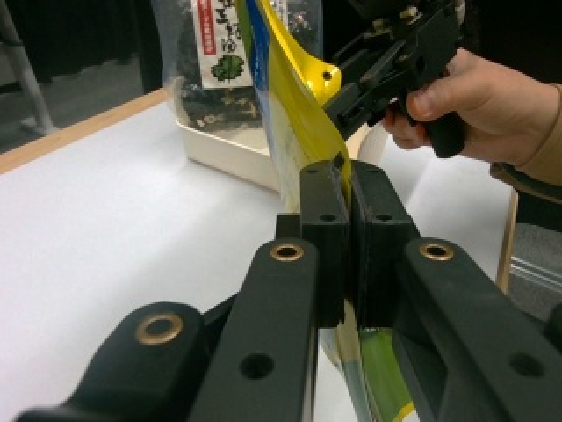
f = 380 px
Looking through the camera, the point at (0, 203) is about 40 centimeters away.
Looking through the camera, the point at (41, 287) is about 32 centimeters away.
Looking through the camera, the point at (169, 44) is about 41 centimeters away.
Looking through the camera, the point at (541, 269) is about 124 centimeters away.
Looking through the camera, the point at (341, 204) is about 9 centimeters away.
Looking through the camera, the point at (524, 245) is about 133 centimeters away.
